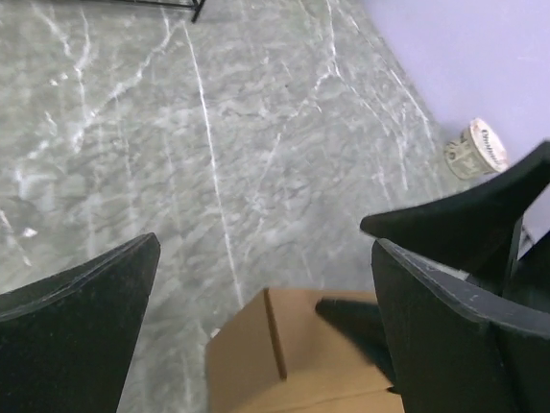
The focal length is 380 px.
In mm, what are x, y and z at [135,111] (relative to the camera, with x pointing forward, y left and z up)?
(315, 117, 80)

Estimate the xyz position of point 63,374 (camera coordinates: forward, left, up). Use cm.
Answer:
(8.6, 4.8, -3.8)

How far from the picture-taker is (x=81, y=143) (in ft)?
0.92

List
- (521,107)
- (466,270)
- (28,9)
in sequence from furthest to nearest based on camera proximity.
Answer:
1. (521,107)
2. (28,9)
3. (466,270)

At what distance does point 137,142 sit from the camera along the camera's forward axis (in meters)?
0.30

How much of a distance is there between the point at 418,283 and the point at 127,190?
0.793 feet

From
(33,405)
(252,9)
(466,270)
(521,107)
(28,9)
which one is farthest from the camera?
(521,107)

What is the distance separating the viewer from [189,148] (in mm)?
330

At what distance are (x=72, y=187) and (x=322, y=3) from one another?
470 mm

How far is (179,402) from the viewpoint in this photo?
0.819 ft

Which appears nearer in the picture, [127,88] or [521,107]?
[127,88]

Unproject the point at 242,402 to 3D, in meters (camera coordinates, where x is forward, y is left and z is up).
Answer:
(0.222, 0.019, -0.116)

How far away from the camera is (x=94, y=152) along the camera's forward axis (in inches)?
11.13

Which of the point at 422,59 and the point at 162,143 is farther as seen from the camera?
the point at 422,59

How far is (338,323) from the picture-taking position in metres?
0.21

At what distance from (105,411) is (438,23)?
26.59 inches

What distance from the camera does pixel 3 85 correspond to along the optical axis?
26.5 centimetres

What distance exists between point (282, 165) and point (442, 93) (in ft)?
1.31

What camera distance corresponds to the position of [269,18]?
0.47m

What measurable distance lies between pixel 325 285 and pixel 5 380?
0.30 metres

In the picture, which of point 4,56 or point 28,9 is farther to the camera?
point 28,9

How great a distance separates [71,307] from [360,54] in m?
0.57

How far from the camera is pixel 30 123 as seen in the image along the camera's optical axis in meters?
0.27
